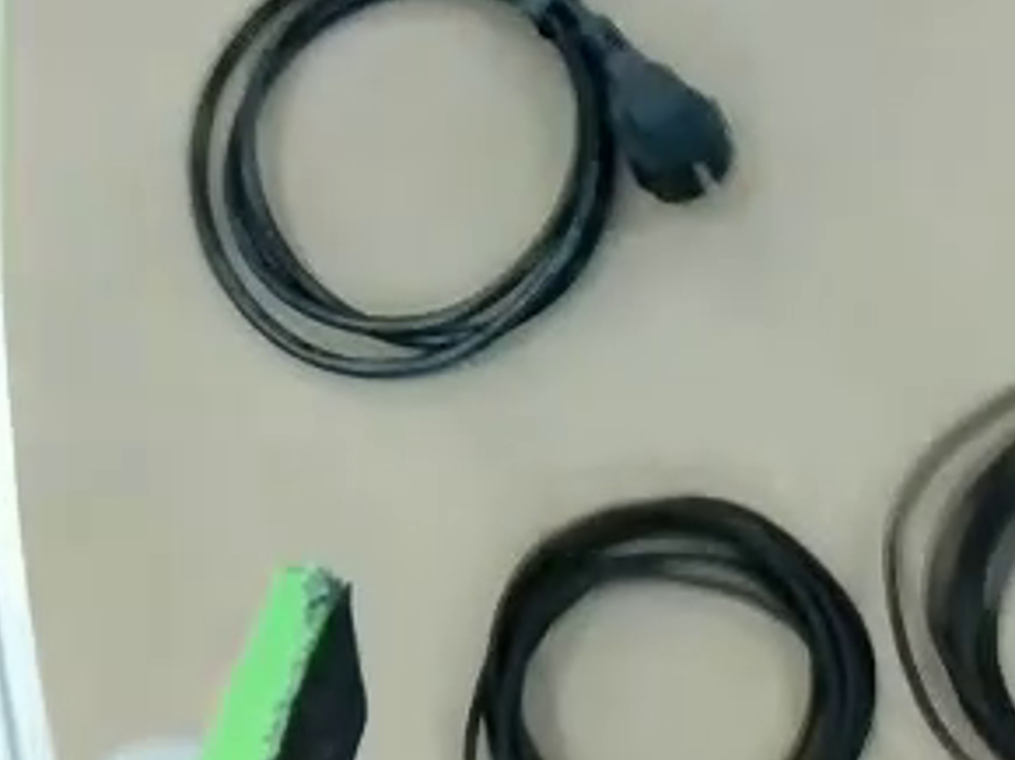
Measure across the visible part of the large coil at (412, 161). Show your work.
True size ~ 16.3 cm
Opposite edges: (242, 314), (586, 6)
Size in the image = sqrt((586 - 242)**2 + (314 - 6)**2) = 462 px
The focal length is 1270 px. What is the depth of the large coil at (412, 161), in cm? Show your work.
Distance from the camera = focal length * true size / size in the image = 1270 * 16.3 / 462 = 44.8 cm
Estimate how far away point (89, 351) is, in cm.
44.1
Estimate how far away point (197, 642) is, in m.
0.424
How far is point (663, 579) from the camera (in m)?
0.417
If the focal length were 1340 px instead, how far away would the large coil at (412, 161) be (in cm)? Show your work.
Distance from the camera = focal length * true size / size in the image = 1340 * 16.3 / 462 = 47.3 cm
